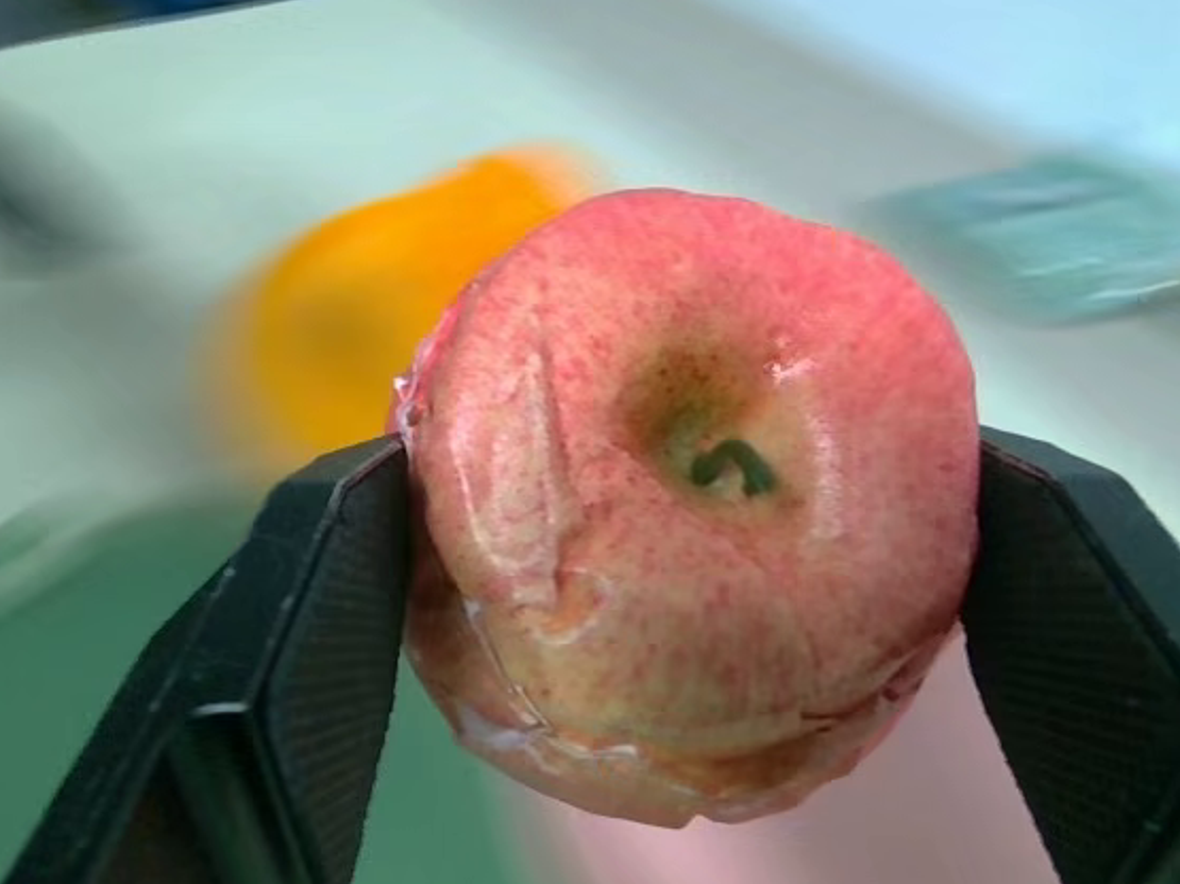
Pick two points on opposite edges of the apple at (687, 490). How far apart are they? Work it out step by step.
Physical span ≈ 6.6 cm
Edges: (687, 194), (687, 821)
Span in the image = 821 − 194 = 627 px
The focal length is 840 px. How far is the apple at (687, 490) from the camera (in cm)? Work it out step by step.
Distance from the camera = focal length × physical span / span in the image = 840 × 6.6 / 627 = 8.8 cm
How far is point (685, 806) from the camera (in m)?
0.080
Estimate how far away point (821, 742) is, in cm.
8.0
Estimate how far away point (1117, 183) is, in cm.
45.1
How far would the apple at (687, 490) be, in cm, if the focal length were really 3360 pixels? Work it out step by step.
Distance from the camera = focal length × physical span / span in the image = 3360 × 6.6 / 627 = 35.4 cm
